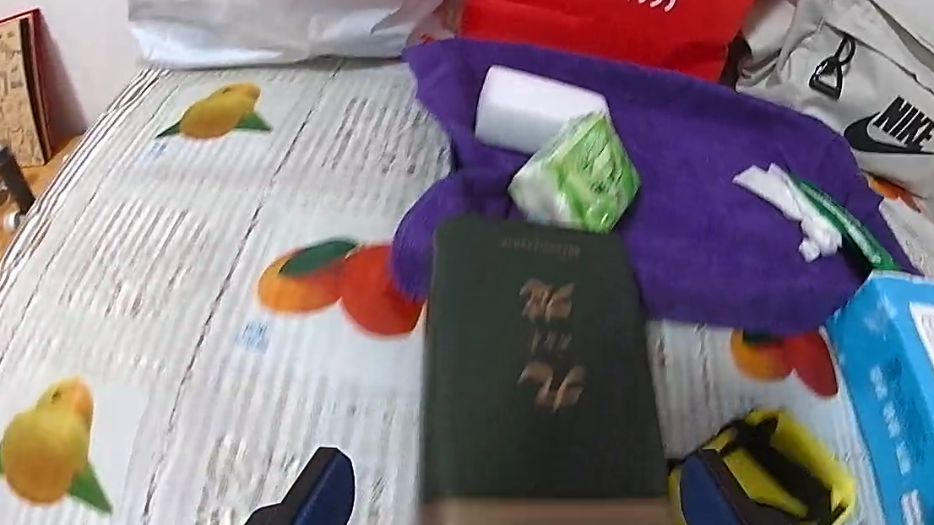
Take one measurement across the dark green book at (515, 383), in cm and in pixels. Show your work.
Real span: about 7.5 cm
Edge pixels: (424, 388), (651, 377)
Apparent span = sqrt((651 - 424)^2 + (388 - 377)^2) = 227 px
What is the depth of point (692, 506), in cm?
10.4
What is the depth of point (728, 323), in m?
0.26
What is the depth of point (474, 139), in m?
0.26
